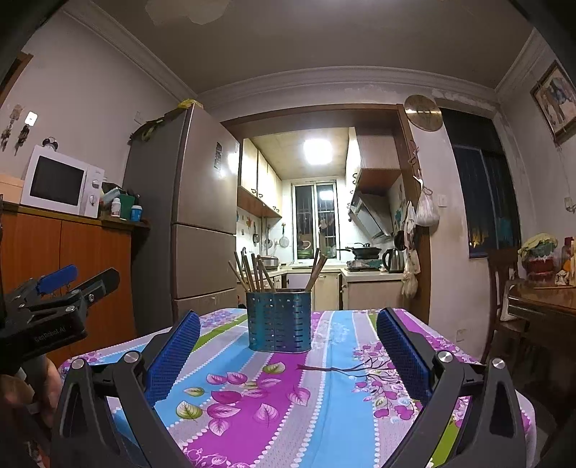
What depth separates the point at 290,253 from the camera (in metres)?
3.708

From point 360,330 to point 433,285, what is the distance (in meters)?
1.047

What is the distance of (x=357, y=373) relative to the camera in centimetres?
32.6

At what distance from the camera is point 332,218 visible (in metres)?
3.734

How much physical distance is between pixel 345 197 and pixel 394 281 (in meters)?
2.340

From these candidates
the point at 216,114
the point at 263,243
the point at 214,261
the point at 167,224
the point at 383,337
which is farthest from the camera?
the point at 263,243

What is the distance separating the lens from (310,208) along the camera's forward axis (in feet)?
12.489

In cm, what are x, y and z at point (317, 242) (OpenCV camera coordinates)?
(52.9, -4.2, 377.1)

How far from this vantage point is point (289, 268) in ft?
11.175

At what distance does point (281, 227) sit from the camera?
375.7cm

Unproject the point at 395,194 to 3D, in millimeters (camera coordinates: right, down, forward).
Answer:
(1081, -506, 1989)

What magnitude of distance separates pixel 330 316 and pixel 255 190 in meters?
1.999

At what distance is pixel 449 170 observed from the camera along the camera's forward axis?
1.266m

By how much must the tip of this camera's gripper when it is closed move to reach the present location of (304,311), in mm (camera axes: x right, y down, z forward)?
(36, 107, 335)

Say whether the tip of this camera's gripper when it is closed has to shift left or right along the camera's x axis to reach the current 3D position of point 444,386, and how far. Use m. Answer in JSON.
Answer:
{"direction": "right", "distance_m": 0.052}

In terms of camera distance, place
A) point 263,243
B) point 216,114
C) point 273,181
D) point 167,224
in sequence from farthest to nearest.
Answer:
1. point 263,243
2. point 273,181
3. point 216,114
4. point 167,224

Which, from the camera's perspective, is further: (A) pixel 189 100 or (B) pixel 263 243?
(B) pixel 263 243

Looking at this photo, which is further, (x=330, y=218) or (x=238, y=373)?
(x=330, y=218)

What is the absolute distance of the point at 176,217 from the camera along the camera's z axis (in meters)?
0.931

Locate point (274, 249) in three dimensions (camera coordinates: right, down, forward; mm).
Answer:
(-204, 73, 3735)

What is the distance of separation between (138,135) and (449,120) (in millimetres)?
2500

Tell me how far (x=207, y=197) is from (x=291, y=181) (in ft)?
9.439

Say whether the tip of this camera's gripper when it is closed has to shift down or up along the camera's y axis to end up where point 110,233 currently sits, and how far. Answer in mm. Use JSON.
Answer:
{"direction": "up", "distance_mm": 89}

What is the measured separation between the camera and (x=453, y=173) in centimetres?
125.9

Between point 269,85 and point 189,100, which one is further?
point 269,85

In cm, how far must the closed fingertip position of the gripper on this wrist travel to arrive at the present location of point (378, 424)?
21.3

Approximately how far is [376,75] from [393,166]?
845mm
